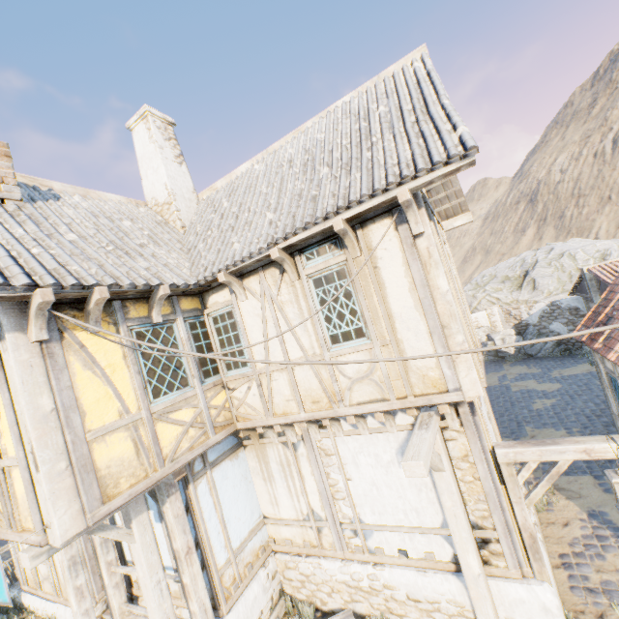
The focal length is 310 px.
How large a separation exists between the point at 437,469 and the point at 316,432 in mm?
2310

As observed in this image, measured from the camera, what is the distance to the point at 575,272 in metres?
20.5

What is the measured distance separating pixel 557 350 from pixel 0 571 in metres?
21.8

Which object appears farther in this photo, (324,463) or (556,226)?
(556,226)

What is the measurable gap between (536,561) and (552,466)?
149cm

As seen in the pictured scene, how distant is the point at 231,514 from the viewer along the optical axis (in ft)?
20.8

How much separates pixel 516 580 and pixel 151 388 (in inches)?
252

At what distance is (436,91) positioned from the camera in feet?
15.9

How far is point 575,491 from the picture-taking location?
24.1 ft

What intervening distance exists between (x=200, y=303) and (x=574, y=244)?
30.8 metres

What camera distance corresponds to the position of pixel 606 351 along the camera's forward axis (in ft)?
23.1

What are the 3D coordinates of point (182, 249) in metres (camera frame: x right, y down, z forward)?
(-2.94, -1.40, 7.14)

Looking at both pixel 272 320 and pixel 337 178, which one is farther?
pixel 272 320

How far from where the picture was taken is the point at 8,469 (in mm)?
4043

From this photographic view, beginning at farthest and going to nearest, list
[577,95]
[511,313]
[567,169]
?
[577,95], [567,169], [511,313]

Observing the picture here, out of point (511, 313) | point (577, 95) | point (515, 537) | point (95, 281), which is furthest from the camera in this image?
point (577, 95)

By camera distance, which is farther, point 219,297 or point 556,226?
point 556,226

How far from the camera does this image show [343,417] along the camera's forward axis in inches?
230

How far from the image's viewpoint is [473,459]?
488 centimetres

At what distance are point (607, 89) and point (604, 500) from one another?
8501 cm

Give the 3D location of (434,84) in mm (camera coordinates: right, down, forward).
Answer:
(2009, -3607, 4965)

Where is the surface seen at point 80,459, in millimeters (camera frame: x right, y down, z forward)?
(-2922, 1921, 3953)

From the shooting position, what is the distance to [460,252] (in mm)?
78875
